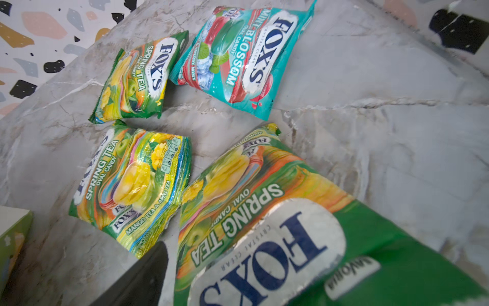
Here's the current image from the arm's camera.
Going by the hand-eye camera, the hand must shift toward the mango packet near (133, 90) up.
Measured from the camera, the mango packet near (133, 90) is 24 centimetres away.
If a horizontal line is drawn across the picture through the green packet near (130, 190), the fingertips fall below it.
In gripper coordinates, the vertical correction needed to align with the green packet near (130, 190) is 4 centimetres down.
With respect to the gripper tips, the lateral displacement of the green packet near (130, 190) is 13 centimetres to the left.
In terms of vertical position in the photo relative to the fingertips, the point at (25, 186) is further up.
